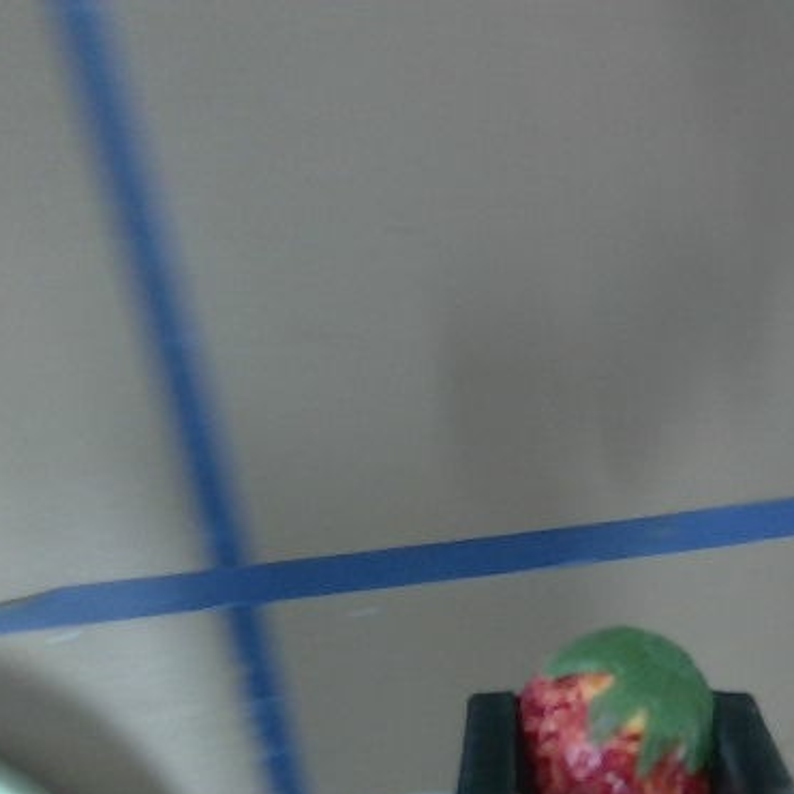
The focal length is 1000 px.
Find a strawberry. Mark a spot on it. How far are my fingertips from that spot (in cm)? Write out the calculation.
Where the fingertips would meet: at (613, 753), depth ≈ 15.9 cm
Strawberry: at (617, 715), depth ≈ 13.2 cm
Ahead = object depth - fingertip depth = 13.2 - 15.9 = -2.7 cm
Right of the fingertips ≈ -0.1 cm
Down from the fingertips ≈ -1.2 cm
Distance = √(ahead² + right² + down²) = √((-2.7)² + (-0.1)² + (-1.2)²) = 3.0 cm
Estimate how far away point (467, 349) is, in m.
0.20
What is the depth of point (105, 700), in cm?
21.3
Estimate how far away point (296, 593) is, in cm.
21.4
